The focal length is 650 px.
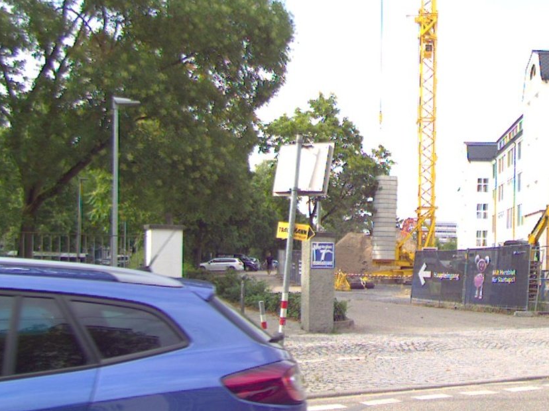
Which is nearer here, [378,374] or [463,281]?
[378,374]

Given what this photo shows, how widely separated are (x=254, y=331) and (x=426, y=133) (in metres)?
39.7

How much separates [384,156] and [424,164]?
2.75m

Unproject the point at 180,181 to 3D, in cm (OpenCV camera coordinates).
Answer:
(-243, -59, 1815)

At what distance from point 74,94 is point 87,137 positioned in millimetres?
1531

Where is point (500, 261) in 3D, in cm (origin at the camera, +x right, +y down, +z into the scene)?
(682, 159, 1887)

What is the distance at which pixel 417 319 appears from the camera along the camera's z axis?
14.6 m

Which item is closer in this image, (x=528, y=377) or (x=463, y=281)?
(x=528, y=377)

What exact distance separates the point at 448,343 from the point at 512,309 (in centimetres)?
689

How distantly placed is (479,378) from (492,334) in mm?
4575

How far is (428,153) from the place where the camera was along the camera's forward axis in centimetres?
4150

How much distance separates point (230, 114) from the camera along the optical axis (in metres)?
23.4

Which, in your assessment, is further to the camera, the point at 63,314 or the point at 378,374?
the point at 378,374

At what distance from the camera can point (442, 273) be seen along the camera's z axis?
22.3m

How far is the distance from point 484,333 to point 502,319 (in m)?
2.55

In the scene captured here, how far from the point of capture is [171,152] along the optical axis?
1780cm

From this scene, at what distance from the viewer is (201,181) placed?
60.6 feet

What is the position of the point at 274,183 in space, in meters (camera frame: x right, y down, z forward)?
(0.02, -0.28, 9.02)

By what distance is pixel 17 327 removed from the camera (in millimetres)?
2723

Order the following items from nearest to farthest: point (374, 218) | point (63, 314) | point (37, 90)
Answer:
1. point (63, 314)
2. point (37, 90)
3. point (374, 218)

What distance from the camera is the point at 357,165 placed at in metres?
39.6

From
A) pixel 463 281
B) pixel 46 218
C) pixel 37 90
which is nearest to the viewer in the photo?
pixel 37 90

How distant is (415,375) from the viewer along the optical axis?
852cm
